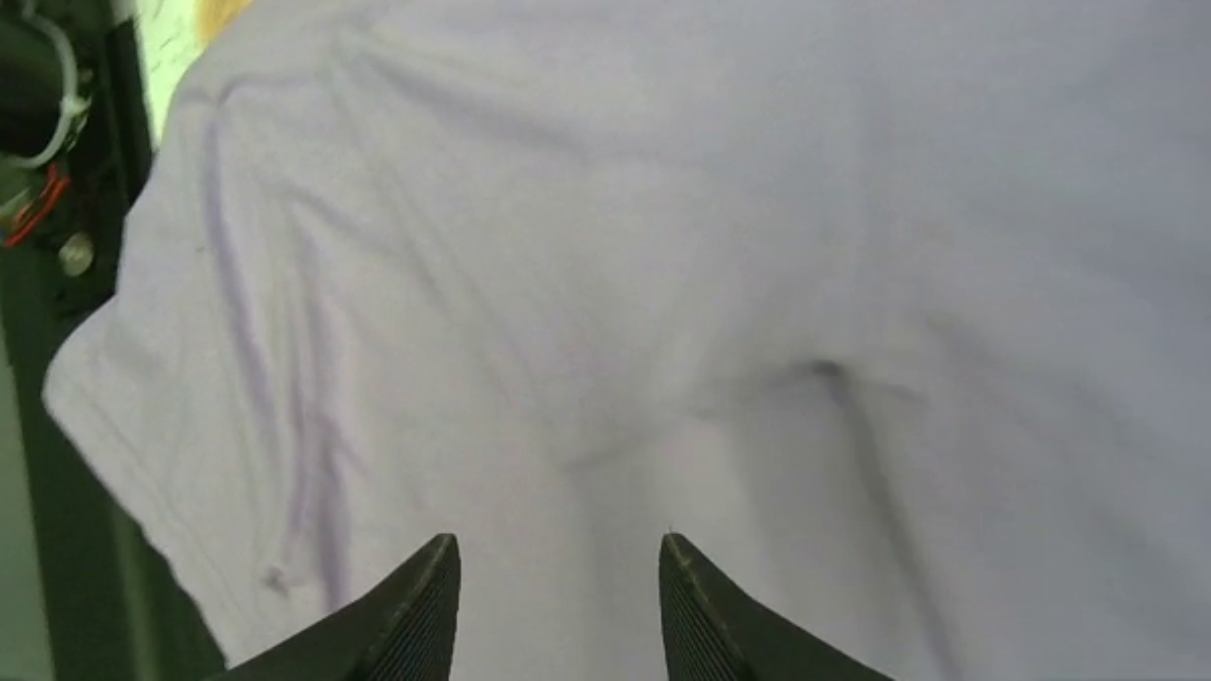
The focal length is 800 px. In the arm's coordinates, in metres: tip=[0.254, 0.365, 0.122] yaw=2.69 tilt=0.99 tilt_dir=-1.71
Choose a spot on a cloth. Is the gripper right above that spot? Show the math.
Cloth: at (799, 263)
Where the gripper would land: (705, 526)
Offset right in the picture ≈ 0.030 m
Offset up in the picture ≈ 0.077 m
Picture right, in the arm's axes = (cos(yaw), sin(yaw)) = (cos(2.69), sin(2.69)) = (-0.900, 0.436)
Picture up, in the arm's axes = (-sin(yaw), cos(yaw)) = (-0.436, -0.900)
Move = offset right × picture right + offset up × picture up = 0.030 × (-0.900, 0.436) + 0.077 × (-0.436, -0.900) = (-0.061, -0.056) m
New position = tip + move = (0.254, 0.365) + (-0.061, -0.056) = (0.193, 0.309) m
Length of the move = √((-0.061)² + (-0.056)²) = 0.083 m
Lined up (within 0.02 m)? 0.083 ≥ 0.02, so no
